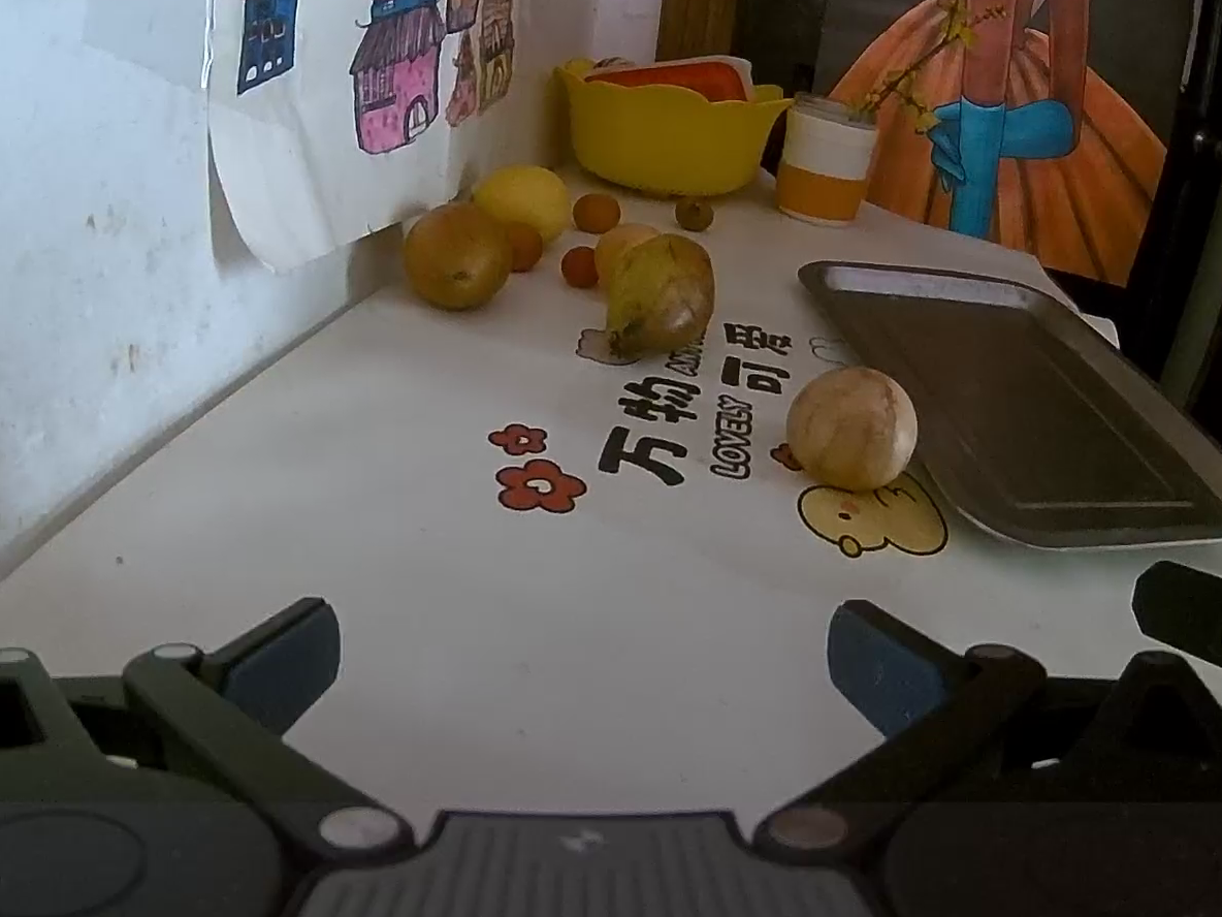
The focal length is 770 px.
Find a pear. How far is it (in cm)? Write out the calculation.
Position in the image: (660, 288)
Edges: (661, 234), (661, 352)
Apparent size = 352 − 234 = 118 px
Physical size ≈ 5.8 cm
Distance = focal length × physical size ÷ apparent size = 770 × 5.8 ÷ 118 = 37.8 cm
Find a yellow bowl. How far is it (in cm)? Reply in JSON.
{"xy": [654, 139], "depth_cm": 58.9}
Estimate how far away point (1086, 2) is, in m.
0.798
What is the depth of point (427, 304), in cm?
39.2
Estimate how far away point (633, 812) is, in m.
0.160
